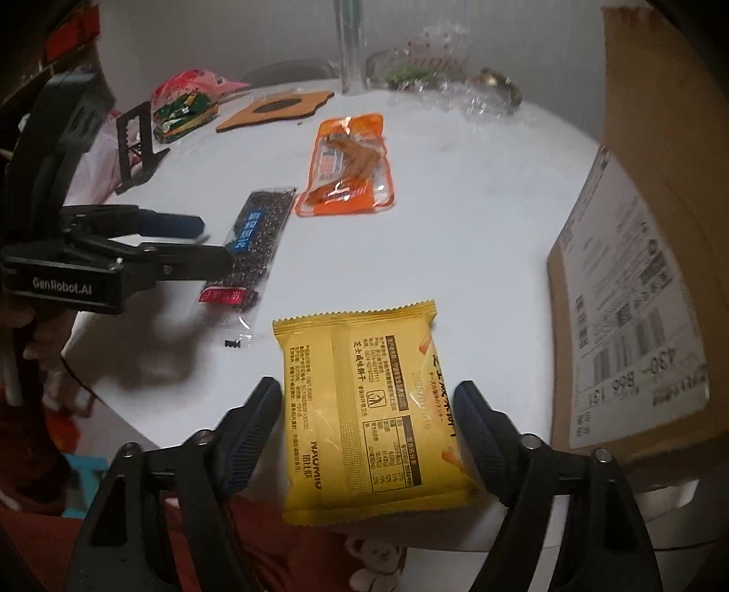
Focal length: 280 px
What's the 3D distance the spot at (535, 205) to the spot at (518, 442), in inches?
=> 9 in
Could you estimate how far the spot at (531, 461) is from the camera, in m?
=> 0.06 m
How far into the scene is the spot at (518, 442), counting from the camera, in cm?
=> 7 cm
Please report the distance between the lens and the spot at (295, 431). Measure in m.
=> 0.10 m
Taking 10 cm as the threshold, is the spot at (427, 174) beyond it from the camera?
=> yes
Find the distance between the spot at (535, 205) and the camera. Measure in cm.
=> 21 cm
